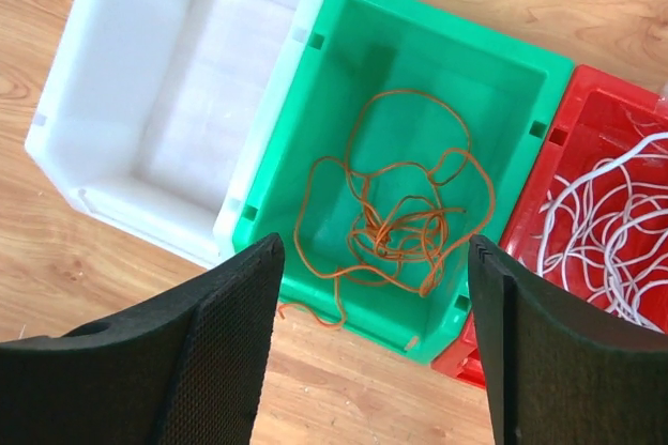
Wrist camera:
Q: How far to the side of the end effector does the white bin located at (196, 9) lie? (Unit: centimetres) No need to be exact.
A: It comes to 13 cm left.
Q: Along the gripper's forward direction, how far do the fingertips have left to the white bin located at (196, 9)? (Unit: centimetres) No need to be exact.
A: Roughly 20 cm.
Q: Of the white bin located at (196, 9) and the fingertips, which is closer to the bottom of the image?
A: The fingertips are closer to the bottom edge than the white bin located at (196, 9).
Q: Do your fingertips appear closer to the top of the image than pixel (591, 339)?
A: Yes.
